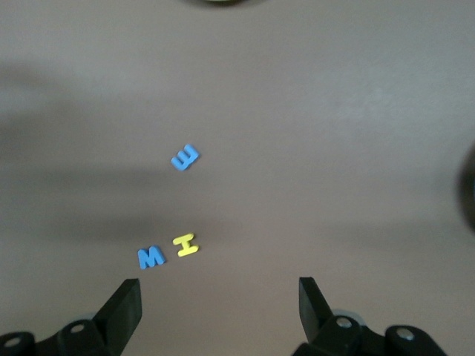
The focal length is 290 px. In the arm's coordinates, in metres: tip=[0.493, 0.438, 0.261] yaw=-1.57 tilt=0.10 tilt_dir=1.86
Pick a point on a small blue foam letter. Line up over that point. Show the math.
Small blue foam letter: pixel (151, 257)
Going straight down, the gripper lands at: (246, 193)
Gap right in the picture ~ -0.147 m
Gap up in the picture ~ -0.099 m
Picture right, in the arm's axes = (cos(yaw), sin(yaw)) = (cos(-1.57), sin(-1.57)) = (0.001, -1.000)
Picture up, in the arm's axes = (-sin(yaw), cos(yaw)) = (1.000, 0.001)
Move = gap right * picture right + gap up * picture up = -0.147 * (0.001, -1.000) + (-0.099) * (1.000, 0.001) = (-0.099, 0.147) m
Goal = tip + move = (0.493, 0.438) + (-0.099, 0.147) = (0.394, 0.585) m
Distance to move = sqrt((-0.099)**2 + 0.147**2) = 0.177 m
Already lined up (within 0.02 m)? 0.177 >= 0.02, so no
